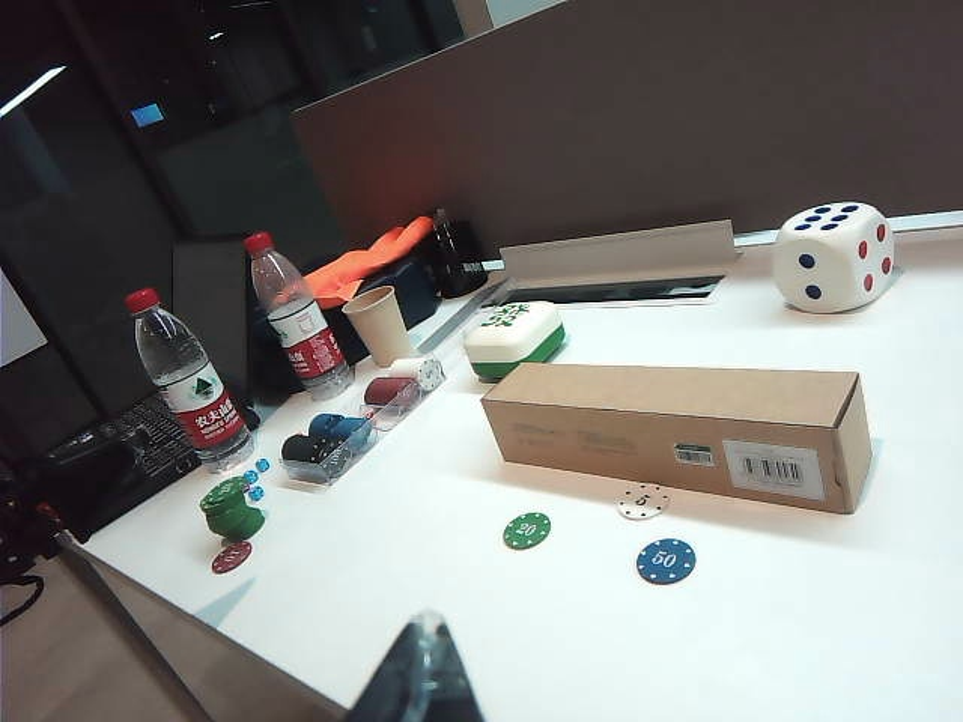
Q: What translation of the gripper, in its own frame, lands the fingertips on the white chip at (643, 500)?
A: 4.6 inches to the right / 10.8 inches down / 12.6 inches forward
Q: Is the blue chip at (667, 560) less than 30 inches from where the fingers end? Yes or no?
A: yes
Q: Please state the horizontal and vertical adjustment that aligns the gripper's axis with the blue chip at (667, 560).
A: 4.7 inches to the right / 10.5 inches down
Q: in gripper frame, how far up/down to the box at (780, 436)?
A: 7.4 inches down
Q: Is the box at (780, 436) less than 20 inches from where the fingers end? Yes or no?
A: yes
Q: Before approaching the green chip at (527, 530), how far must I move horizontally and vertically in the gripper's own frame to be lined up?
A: 1.2 inches to the right / 12.0 inches down
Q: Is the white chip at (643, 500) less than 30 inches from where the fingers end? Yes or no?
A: yes
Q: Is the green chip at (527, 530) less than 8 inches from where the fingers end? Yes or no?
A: no
